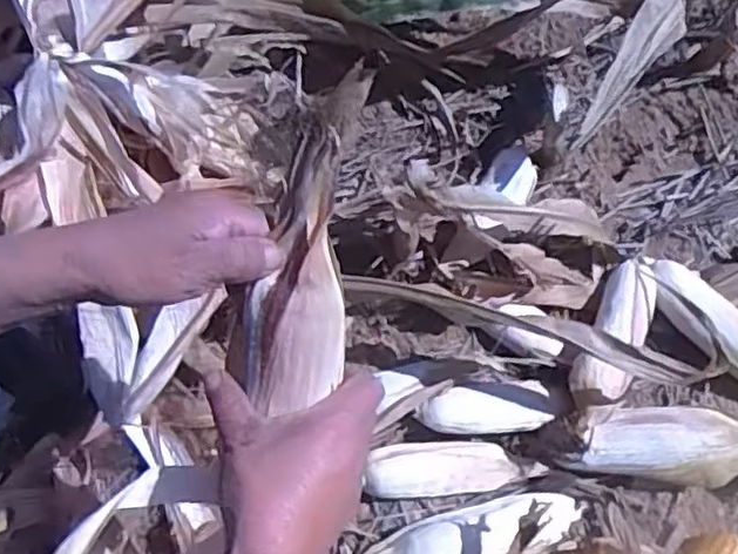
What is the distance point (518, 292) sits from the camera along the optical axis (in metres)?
0.82

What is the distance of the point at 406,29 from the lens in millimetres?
851

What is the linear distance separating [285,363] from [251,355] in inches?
1.11

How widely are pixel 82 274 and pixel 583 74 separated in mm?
803

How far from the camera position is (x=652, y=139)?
0.95 metres

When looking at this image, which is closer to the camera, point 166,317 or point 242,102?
point 166,317

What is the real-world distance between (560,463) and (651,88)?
51.3 cm

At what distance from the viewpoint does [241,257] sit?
386 millimetres

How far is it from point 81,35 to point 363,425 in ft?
1.66

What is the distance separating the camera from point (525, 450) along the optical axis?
83.4cm

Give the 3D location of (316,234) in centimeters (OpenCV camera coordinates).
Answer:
(-2.8, -2.3, 39.4)

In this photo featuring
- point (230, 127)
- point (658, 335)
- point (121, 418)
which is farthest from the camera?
point (658, 335)

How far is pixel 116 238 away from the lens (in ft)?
1.22

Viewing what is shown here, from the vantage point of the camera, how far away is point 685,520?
2.601 ft

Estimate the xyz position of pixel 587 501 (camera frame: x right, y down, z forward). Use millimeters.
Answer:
(240, 247, 816)

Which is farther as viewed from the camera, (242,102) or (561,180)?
(561,180)

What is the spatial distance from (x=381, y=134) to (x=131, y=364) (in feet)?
1.39

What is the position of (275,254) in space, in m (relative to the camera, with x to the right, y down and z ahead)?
(-0.050, -0.012, 0.403)

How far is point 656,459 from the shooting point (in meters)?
0.77

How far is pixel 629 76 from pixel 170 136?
1.622 ft

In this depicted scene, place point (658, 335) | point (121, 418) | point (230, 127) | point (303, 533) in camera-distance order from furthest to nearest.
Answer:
point (658, 335) > point (230, 127) > point (121, 418) > point (303, 533)

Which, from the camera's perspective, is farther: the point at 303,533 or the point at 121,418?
the point at 121,418

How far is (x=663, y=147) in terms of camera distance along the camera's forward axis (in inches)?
37.26
